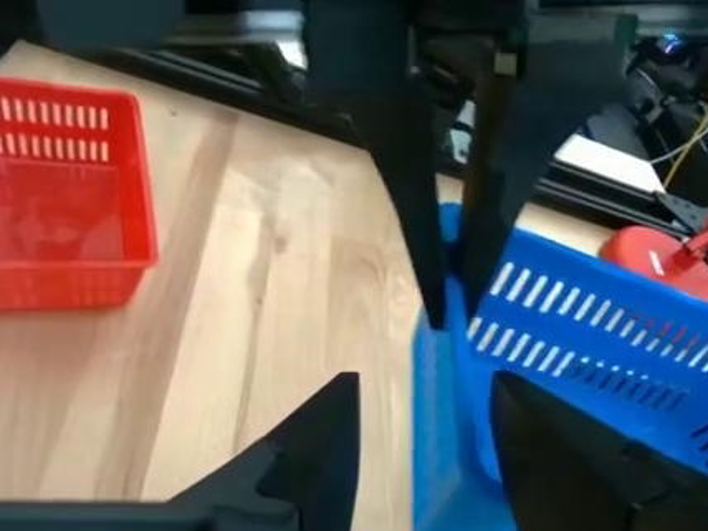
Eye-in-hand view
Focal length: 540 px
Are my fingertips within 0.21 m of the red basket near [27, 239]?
No.

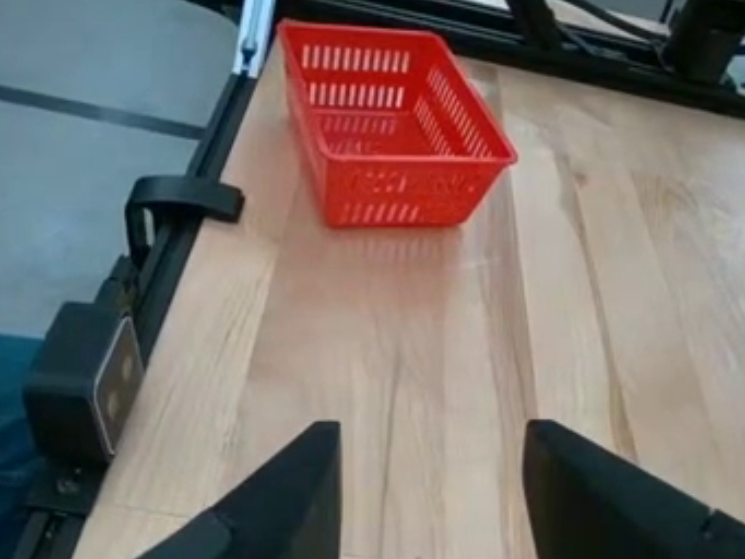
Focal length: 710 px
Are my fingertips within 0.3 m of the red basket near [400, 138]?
No.

